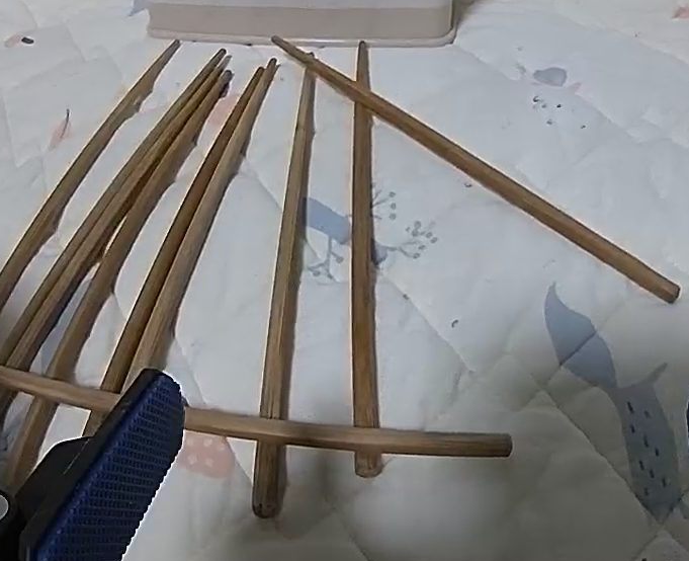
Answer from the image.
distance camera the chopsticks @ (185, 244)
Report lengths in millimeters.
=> ~237 millimeters.
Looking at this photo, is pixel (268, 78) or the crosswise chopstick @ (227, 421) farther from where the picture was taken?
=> Pixel (268, 78).
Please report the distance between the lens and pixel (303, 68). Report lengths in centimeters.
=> ~31.2 centimeters.
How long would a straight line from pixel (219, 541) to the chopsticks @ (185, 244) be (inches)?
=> ~4.5 inches.
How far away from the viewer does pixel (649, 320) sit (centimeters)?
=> ~20.2 centimeters.
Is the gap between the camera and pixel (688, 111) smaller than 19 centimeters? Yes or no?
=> No.
